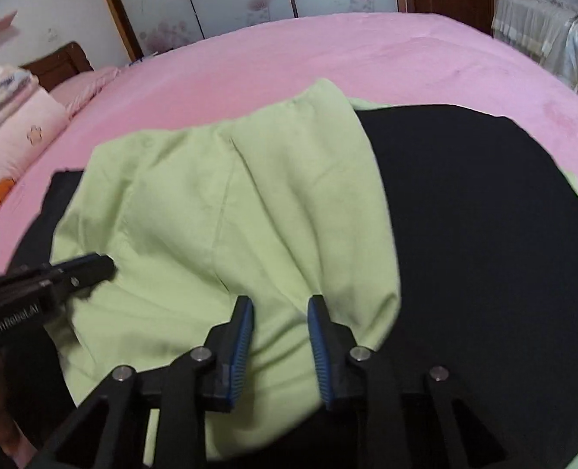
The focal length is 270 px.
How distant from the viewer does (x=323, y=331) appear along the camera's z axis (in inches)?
3.61

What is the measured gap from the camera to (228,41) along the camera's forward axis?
75.1cm

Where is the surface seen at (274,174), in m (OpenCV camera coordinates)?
(-0.008, -0.033, 0.145)

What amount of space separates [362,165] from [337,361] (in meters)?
0.100

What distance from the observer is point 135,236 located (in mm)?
151

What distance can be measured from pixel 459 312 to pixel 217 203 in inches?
5.38

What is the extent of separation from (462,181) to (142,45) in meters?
2.510

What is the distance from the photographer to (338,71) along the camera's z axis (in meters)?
0.320

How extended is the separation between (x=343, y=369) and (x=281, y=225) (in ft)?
0.261

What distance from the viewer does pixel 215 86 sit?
383 mm

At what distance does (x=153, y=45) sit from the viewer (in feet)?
5.161

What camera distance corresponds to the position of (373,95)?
25.2 centimetres

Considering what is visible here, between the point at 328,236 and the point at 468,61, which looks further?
the point at 468,61

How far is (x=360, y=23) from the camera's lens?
2.015ft

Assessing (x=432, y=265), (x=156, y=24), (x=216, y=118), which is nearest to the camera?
(x=432, y=265)

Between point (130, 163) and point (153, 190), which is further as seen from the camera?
point (130, 163)

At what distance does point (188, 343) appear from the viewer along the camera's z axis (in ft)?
0.351

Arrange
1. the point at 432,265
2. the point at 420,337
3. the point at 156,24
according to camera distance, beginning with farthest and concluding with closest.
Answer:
1. the point at 156,24
2. the point at 432,265
3. the point at 420,337

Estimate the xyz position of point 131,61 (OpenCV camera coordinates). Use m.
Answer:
(-1.336, -1.499, 1.613)

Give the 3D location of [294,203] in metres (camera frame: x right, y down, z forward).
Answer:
(0.003, -0.016, 0.136)

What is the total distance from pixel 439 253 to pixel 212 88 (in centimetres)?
41.2

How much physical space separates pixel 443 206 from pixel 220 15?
6.821ft
